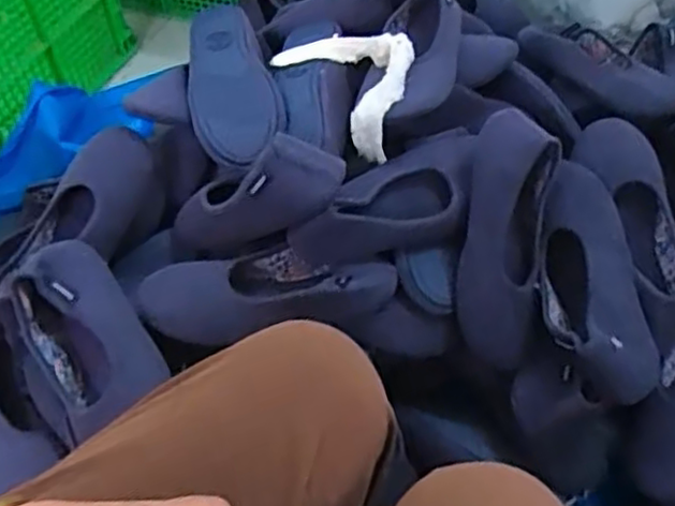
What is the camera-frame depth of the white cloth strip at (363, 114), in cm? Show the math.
Edges: (270, 62), (414, 62)
Real size across the line of sight ≈ 16.4 cm
Size in pixels = 414 − 270 = 144 px
Focal length ≈ 720 px
Depth = focal length × real size / size in pixels = 720 × 16.4 / 144 = 82.0 cm
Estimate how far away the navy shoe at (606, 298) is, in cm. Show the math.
Edges: (559, 162), (626, 406)
Real size across the line of sight ≈ 24.9 cm
Size in pixels = √((626 − 559)² + (406 − 162)²) = 253 px
Depth = focal length × real size / size in pixels = 720 × 24.9 / 253 = 70.9 cm
